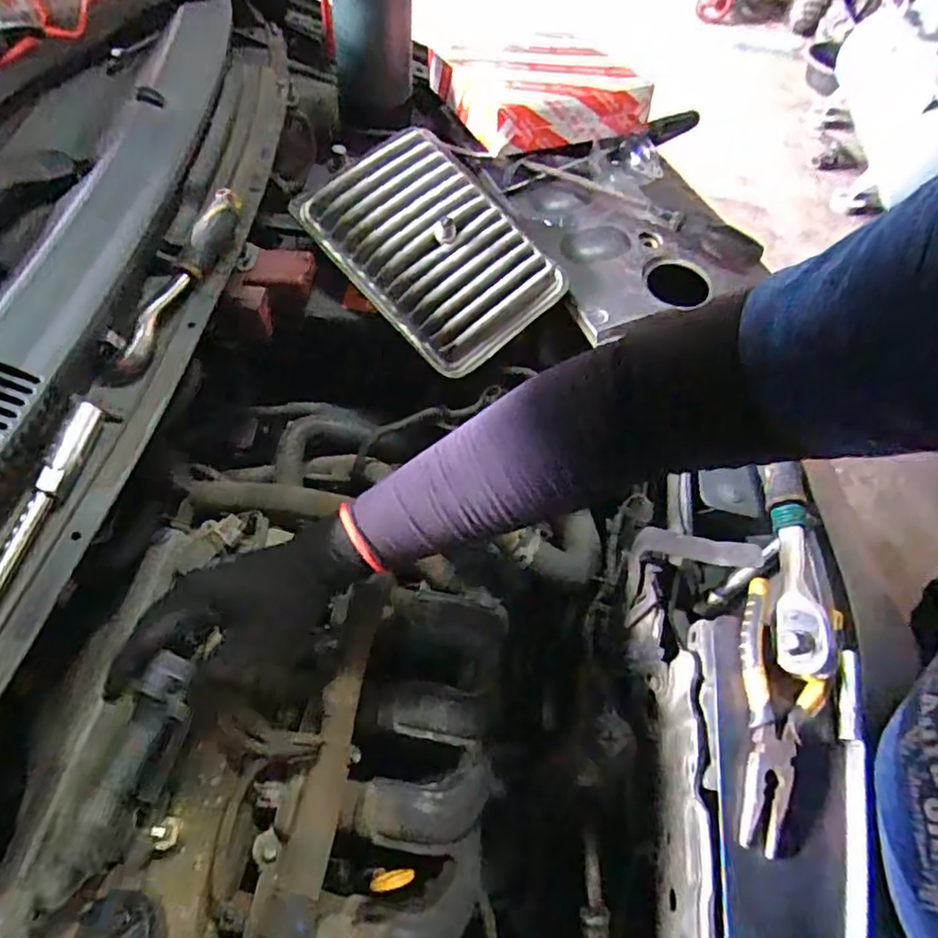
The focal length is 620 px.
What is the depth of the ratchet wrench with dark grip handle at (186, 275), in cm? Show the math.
Edges: (238, 195), (118, 386)
Real span ≈ 16.8 cm
Span in the image = √((238 − 118)² + (386 − 195)²) = 226 px
Distance from the camera = focal length × real span ÷ span in the image = 620 × 16.8 ÷ 226 = 46.1 cm
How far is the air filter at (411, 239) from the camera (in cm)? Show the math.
Edges: (352, 163), (513, 338)
Real span ≈ 23.0 cm
Span in the image = √((513 − 352)² + (338 − 163)²) = 238 px
Distance from the camera = focal length × real span ÷ span in the image = 620 × 23.0 ÷ 238 = 59.9 cm
